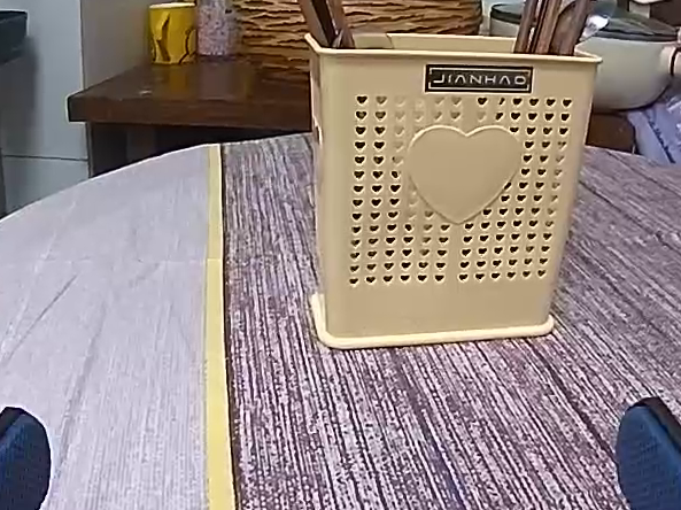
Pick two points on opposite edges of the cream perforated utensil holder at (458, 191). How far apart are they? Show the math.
True size ≈ 13.3 cm
Edge pixels: (316, 189), (576, 191)
Size in the image = sqrt((576 - 316)^2 + (191 - 189)^2) = 260 px
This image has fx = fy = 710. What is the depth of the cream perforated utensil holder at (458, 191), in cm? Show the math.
Depth = focal length * true size / size in the image = 710 * 13.3 / 260 = 36.3 cm
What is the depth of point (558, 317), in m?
0.395
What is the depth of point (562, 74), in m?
0.322
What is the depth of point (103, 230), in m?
0.491
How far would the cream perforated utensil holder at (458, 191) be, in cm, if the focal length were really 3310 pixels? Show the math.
Depth = focal length * true size / size in the image = 3310 * 13.3 / 260 = 169.3 cm
